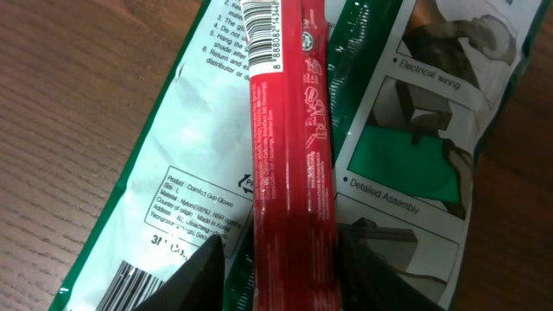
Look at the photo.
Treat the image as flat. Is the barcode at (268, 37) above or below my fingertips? above
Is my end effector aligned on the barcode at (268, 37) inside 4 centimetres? nope
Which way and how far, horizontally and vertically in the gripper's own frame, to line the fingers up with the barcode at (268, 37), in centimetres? left by 0.2 centimetres, then up by 6.8 centimetres
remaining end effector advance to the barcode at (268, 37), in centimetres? around 3.3 centimetres
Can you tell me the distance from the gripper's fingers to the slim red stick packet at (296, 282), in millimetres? around 11 millimetres
